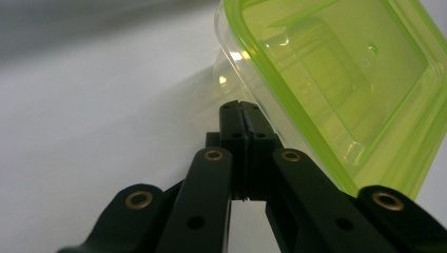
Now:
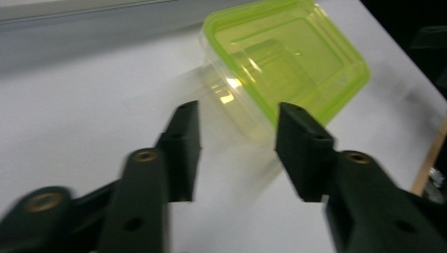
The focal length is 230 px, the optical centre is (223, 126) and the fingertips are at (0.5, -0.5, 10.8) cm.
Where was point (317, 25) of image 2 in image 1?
[394, 3]
